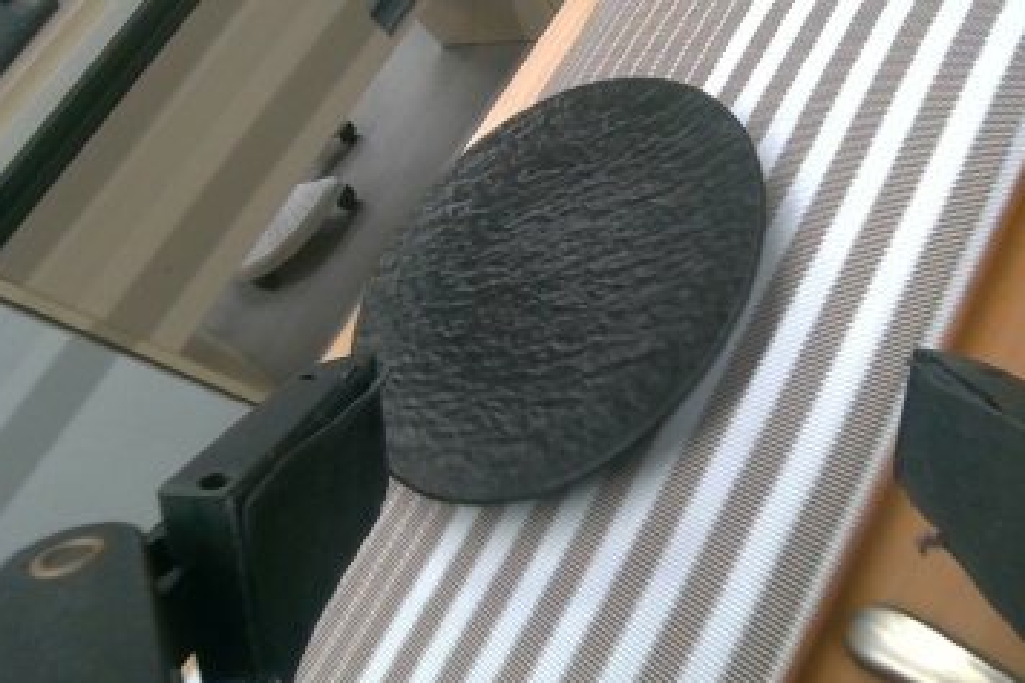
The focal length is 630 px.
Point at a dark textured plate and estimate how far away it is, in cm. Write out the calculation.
Pixel: (560, 283)
Edge pixels: (400, 481), (716, 102)
Span in the image = √((716 − 400)² + (481 − 102)²) = 493 px
Actual span ≈ 19.8 cm
Depth = focal length × actual span / span in the image = 630 × 19.8 / 493 = 25.3 cm
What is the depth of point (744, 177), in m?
0.229
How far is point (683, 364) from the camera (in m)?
0.210
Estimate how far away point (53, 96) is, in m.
0.840
